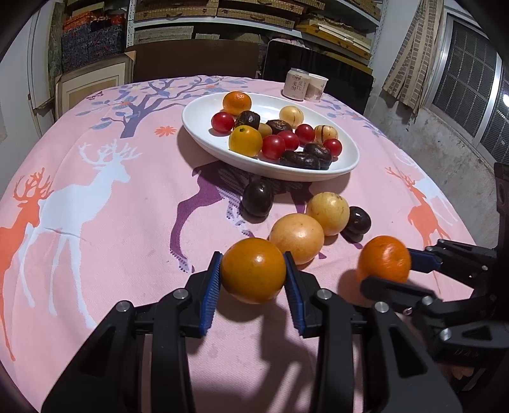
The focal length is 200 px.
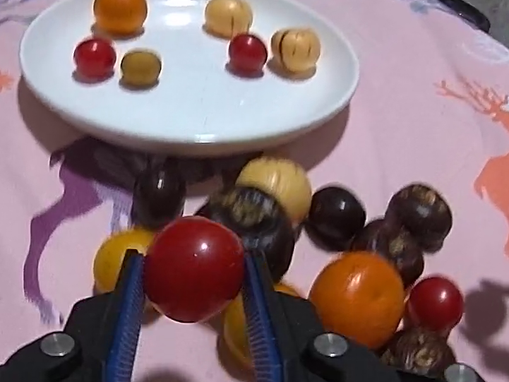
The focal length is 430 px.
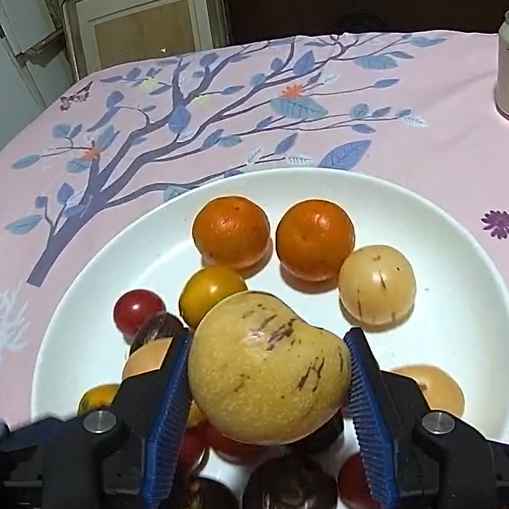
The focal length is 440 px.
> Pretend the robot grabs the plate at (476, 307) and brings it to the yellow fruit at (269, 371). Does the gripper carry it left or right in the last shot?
left
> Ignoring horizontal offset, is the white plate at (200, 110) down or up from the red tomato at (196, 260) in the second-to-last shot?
up
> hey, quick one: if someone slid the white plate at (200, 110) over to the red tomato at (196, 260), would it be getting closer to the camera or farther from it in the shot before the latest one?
closer
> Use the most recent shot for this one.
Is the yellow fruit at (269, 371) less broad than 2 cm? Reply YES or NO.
NO
